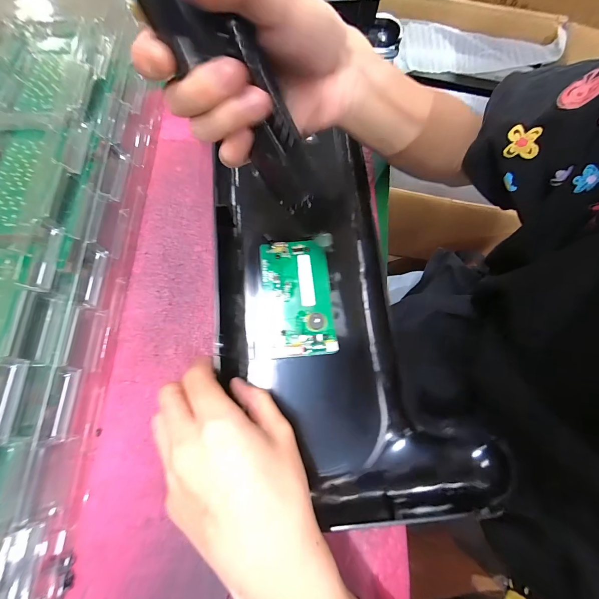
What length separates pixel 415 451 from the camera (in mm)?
239

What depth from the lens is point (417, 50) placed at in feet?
2.40

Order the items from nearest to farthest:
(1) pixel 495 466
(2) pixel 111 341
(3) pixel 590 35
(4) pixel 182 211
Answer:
1. (1) pixel 495 466
2. (2) pixel 111 341
3. (4) pixel 182 211
4. (3) pixel 590 35

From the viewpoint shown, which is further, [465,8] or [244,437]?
[465,8]

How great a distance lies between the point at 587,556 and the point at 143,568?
1.003 ft

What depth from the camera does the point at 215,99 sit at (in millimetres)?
152

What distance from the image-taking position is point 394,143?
0.26m

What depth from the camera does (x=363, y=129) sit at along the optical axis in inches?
9.11

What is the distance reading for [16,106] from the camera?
276mm

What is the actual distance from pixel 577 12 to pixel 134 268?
4.498 feet

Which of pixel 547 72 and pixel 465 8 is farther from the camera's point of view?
pixel 465 8

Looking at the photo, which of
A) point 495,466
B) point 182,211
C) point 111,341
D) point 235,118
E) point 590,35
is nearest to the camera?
point 235,118

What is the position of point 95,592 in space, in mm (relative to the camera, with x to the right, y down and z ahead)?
(-148, 213, 222)

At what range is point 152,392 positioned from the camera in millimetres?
260

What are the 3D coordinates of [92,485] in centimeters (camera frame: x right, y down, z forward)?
(-16.5, 14.8, 24.4)

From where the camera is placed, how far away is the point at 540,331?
296 millimetres

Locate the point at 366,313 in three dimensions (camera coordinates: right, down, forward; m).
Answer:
(0.060, 0.012, 0.274)

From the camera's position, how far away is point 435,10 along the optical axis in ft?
2.49

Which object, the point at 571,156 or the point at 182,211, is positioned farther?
the point at 182,211

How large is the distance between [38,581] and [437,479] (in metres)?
0.29

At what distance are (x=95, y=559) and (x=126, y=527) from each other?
2.9 cm

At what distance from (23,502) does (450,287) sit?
48.7 centimetres

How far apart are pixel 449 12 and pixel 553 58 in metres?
0.27
